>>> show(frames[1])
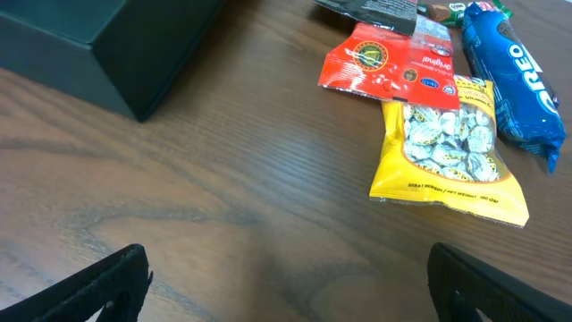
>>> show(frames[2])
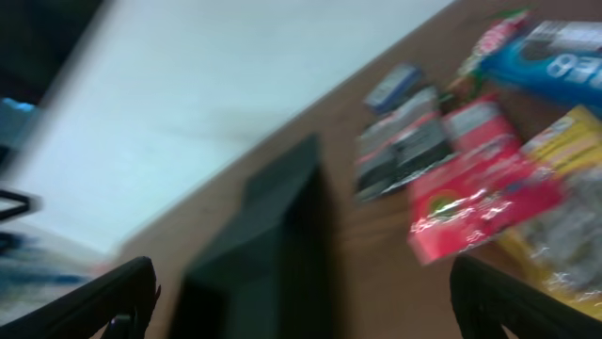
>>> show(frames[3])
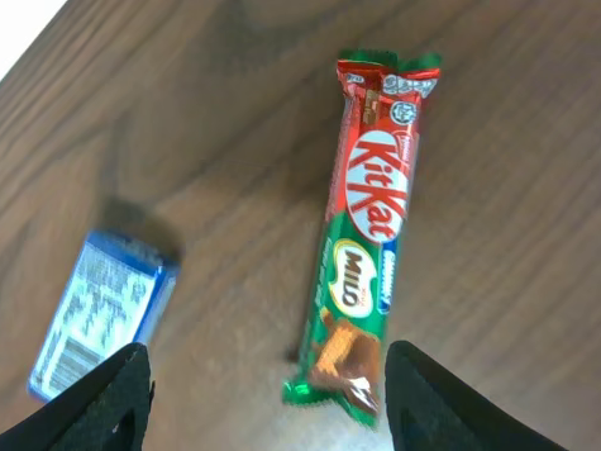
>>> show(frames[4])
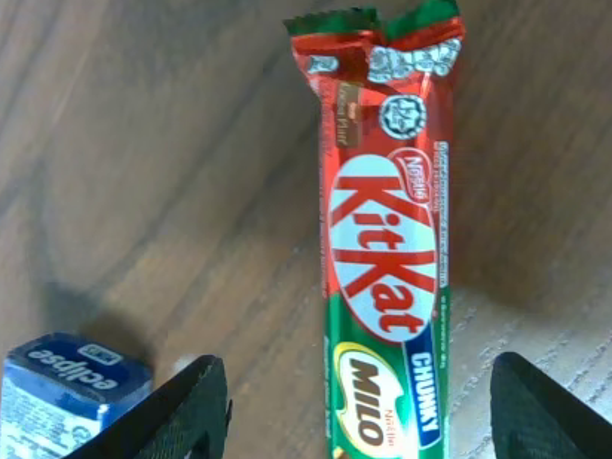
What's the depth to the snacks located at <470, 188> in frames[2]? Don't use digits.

two hundred thirty-nine millimetres

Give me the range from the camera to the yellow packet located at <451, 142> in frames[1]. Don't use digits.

two hundred six millimetres

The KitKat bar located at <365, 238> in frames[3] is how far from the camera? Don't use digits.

one hundred fifty-two millimetres

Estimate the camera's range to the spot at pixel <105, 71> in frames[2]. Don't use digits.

five hundred ninety-six millimetres

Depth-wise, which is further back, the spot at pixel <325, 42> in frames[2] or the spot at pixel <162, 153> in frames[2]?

the spot at pixel <162, 153> in frames[2]

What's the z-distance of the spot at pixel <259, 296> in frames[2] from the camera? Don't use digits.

three hundred ninety-four millimetres

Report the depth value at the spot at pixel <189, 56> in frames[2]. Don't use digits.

five hundred sixty-four millimetres

